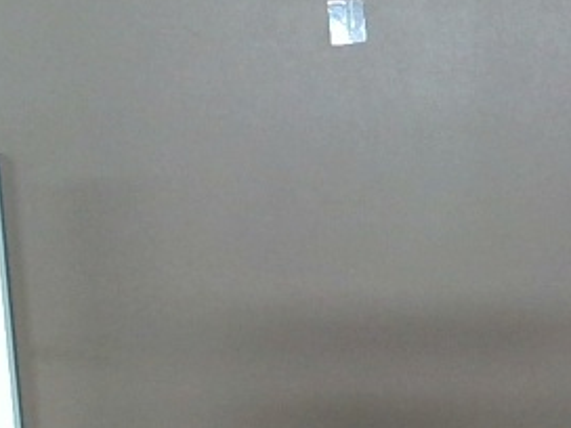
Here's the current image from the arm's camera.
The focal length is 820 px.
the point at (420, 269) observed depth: 56.5 cm
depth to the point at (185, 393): 60.5 cm
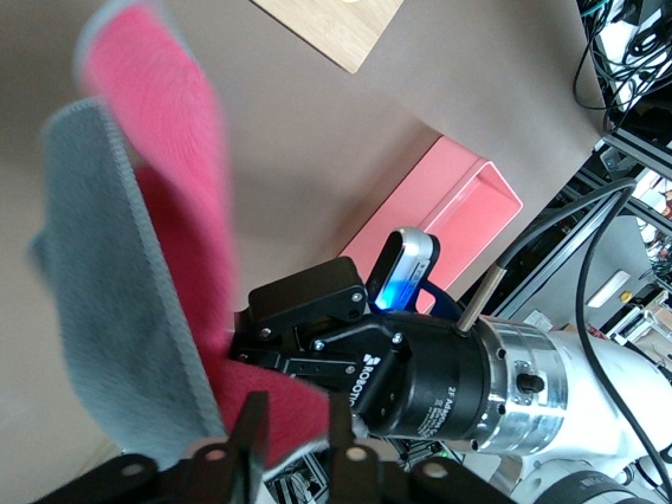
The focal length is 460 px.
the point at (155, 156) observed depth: 21.1 cm
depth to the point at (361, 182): 74.5 cm
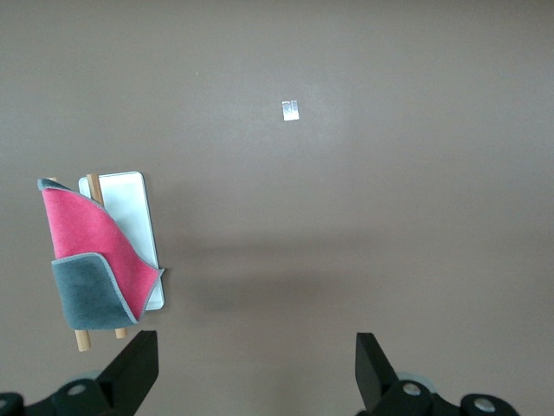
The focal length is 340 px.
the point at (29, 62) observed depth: 53.7 cm
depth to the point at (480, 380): 61.4 cm
